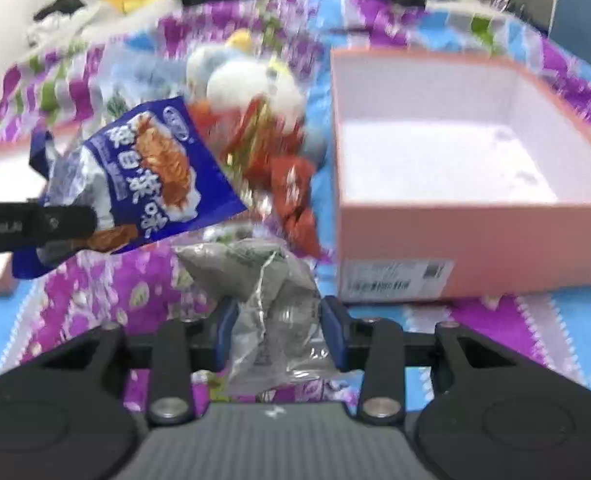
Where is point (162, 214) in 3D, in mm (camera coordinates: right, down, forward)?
(-92, -17, 238)

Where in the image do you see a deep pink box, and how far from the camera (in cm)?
(489, 231), 24.5 cm

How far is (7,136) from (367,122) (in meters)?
0.78

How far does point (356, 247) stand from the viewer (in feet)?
0.87

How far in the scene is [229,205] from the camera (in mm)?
276

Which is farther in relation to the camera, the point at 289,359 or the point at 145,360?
the point at 289,359

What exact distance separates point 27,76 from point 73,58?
0.757 feet

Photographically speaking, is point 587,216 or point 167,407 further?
point 587,216

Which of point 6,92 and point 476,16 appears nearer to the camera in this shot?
point 476,16

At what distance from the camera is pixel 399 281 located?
293 mm

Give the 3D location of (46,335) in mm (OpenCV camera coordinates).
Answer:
(-250, 102, 294)

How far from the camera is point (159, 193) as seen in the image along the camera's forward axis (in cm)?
23.5

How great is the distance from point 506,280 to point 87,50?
0.91 m

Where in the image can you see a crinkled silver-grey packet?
(265, 296)

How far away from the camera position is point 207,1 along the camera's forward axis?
0.80 m

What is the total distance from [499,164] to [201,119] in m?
0.41

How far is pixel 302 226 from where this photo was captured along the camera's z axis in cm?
36.3

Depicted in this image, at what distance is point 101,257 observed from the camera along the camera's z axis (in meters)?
0.34

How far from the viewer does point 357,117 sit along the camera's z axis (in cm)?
53.9
